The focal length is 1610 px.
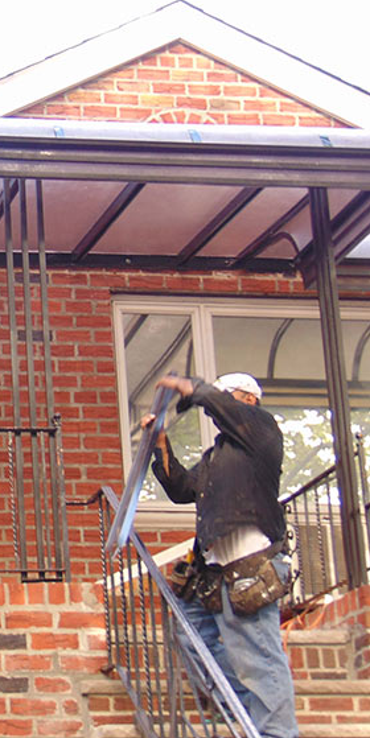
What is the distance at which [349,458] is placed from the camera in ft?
30.7

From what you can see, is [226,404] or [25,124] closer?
[226,404]

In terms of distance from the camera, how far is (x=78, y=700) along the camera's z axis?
26.1 feet

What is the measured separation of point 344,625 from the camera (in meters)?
9.05

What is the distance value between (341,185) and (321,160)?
0.64 feet

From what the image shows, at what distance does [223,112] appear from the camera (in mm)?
11653

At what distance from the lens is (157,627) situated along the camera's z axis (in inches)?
361

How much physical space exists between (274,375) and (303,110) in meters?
1.96

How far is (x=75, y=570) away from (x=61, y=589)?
2.42 meters

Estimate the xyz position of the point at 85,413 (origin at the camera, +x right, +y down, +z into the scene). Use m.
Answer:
(-0.69, 0.31, 11.11)

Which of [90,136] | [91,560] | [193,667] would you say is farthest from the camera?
[91,560]

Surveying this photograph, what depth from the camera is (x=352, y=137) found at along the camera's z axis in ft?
31.3

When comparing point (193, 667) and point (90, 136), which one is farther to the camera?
point (90, 136)

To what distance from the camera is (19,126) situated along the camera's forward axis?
357 inches

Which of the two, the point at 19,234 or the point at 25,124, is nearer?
the point at 25,124

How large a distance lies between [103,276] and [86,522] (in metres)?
1.81

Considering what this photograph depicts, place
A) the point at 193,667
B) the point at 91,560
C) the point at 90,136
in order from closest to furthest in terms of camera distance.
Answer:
the point at 193,667, the point at 90,136, the point at 91,560

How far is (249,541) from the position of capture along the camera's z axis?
24.2 ft

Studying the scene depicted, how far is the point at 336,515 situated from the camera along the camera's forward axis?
11.5m

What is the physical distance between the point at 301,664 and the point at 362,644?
35cm

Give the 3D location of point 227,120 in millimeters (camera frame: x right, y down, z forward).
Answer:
(310, -1794, 11630)

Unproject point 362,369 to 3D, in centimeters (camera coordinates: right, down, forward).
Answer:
(133, 0, 1204)

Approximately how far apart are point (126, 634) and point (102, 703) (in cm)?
36
